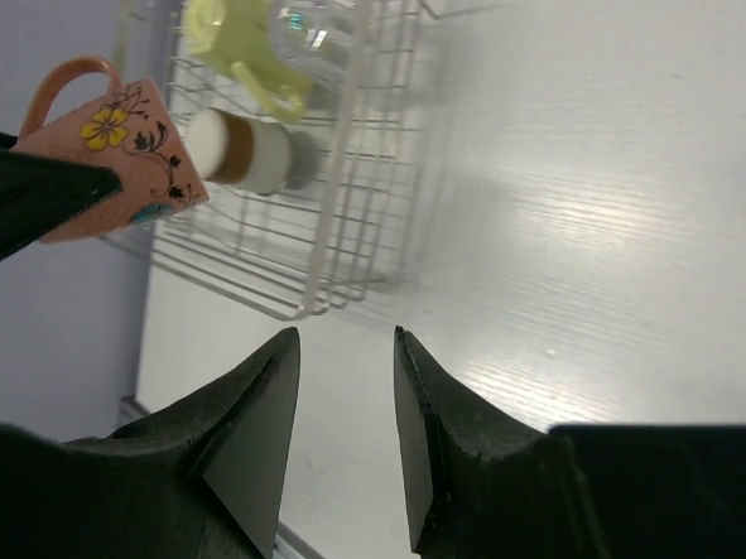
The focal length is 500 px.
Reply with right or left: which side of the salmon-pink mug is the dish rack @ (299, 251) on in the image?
right
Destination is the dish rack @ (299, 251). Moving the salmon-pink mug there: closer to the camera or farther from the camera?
farther
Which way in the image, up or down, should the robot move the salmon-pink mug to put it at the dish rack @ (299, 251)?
down
